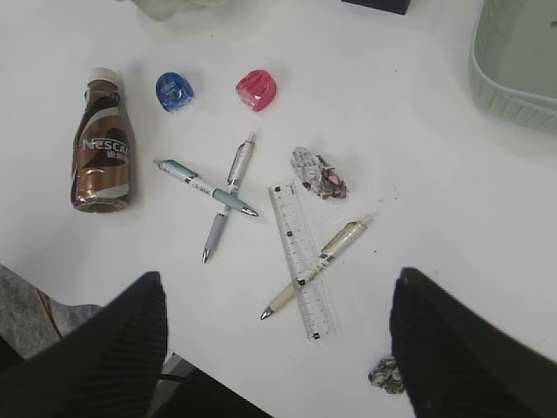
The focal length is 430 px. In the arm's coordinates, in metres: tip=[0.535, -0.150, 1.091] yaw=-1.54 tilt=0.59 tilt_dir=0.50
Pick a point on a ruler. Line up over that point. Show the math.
Ruler: at (300, 258)
Where the gripper would land: (362, 246)
Error right in the picture ≈ -0.061 m
Error up in the picture ≈ -0.011 m
Picture right, in the arm's axes = (cos(yaw), sin(yaw)) = (cos(-1.54), sin(-1.54)) = (0.031, -1.000)
Picture up, in the arm's axes = (-sin(yaw), cos(yaw)) = (1.000, 0.031)
Move = error right * picture right + error up * picture up = -0.061 * (0.031, -1.000) + (-0.011) * (1.000, 0.031) = (-0.013, 0.061) m
Target = tip + move = (0.535, -0.150) + (-0.013, 0.061) = (0.522, -0.089) m
Length of the move = sqrt((-0.013)^2 + 0.061^2) = 0.062 m
Lined up already (within 0.02 m)? 0.062 >= 0.02, so no
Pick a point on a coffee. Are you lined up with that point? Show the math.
Coffee: at (101, 151)
Where the gripper would land: (362, 246)
Error right in the picture ≈ -0.271 m
Error up in the picture ≈ 0.103 m
Picture right, in the arm's axes = (cos(yaw), sin(yaw)) = (cos(-1.54), sin(-1.54)) = (0.031, -1.000)
Picture up, in the arm's axes = (-sin(yaw), cos(yaw)) = (1.000, 0.031)
Move = error right * picture right + error up * picture up = -0.271 * (0.031, -1.000) + 0.103 * (1.000, 0.031) = (0.095, 0.274) m
Target = tip + move = (0.535, -0.150) + (0.095, 0.274) = (0.630, 0.124) m
Length of the move = sqrt(0.095^2 + 0.274^2) = 0.290 m
Lined up (within 0.02 m)? 0.290 >= 0.02, so no
